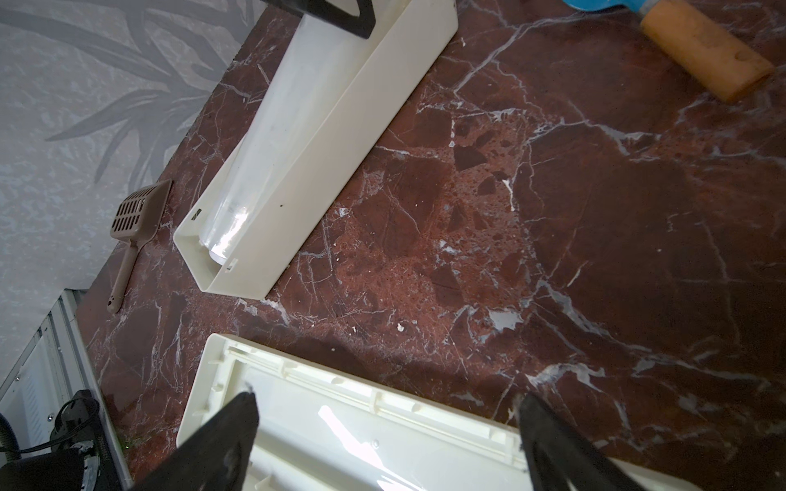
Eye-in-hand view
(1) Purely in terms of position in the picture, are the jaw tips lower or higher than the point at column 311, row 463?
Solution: In the picture, the jaw tips appear higher than the point at column 311, row 463.
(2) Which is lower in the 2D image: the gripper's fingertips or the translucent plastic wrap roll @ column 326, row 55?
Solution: The gripper's fingertips are lower in the 2D image.
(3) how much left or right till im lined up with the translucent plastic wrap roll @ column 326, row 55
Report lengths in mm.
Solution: Approximately 50 mm left.
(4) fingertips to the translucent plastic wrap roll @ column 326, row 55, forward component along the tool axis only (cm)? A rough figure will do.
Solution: Approx. 21 cm.
